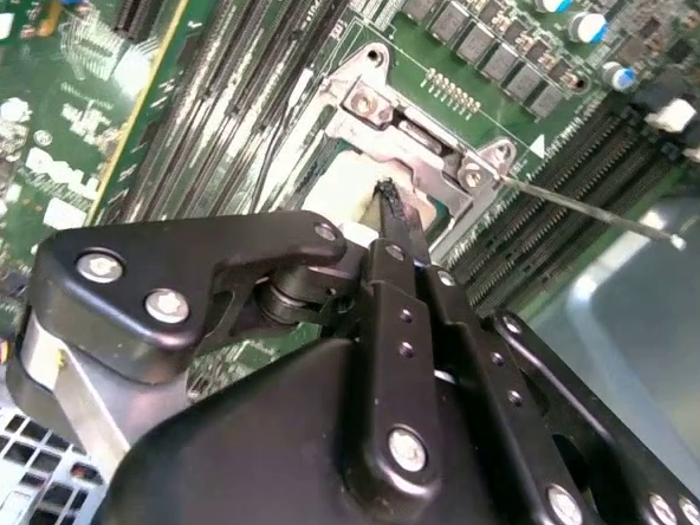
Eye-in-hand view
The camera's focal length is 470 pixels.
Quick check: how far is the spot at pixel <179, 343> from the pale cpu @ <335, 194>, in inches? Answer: ~4.2 inches
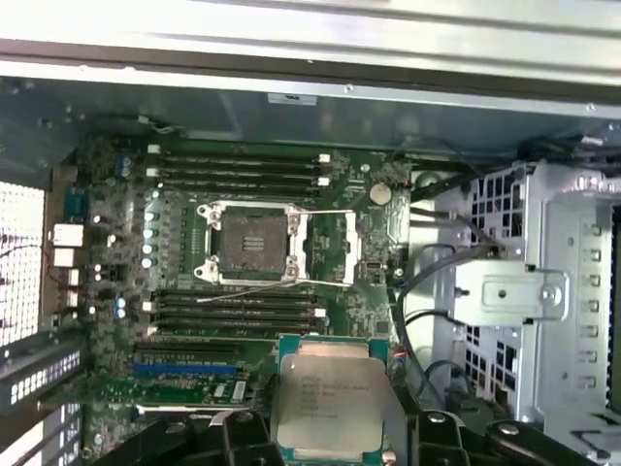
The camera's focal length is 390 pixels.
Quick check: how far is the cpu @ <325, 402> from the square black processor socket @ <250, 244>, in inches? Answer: ~8.3 inches
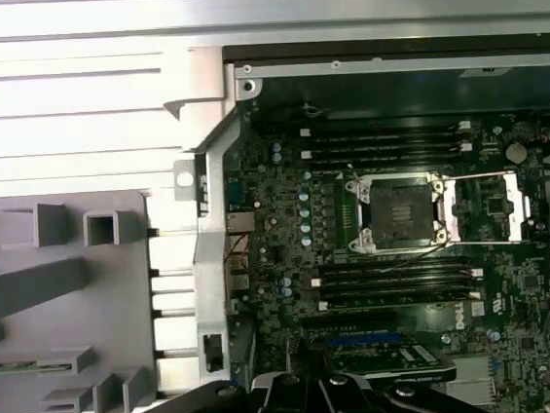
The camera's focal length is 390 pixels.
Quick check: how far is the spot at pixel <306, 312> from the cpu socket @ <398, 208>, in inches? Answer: ~5.1 inches
